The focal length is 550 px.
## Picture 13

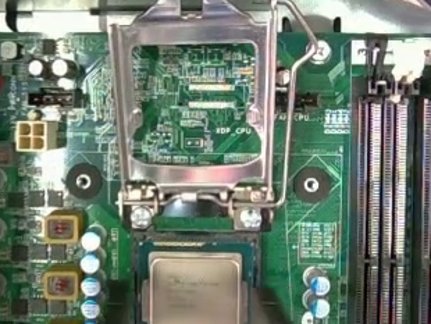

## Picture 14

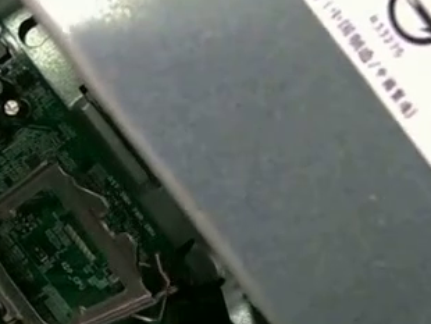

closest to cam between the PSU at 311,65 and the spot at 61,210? the PSU at 311,65
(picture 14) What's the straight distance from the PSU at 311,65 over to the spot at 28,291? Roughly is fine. around 16 cm
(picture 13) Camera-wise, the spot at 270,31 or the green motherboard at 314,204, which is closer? the spot at 270,31
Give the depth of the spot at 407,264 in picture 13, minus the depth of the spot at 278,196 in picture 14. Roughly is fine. 14 cm
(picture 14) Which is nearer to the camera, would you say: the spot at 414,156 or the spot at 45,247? the spot at 414,156
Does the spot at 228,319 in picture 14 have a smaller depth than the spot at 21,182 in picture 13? yes
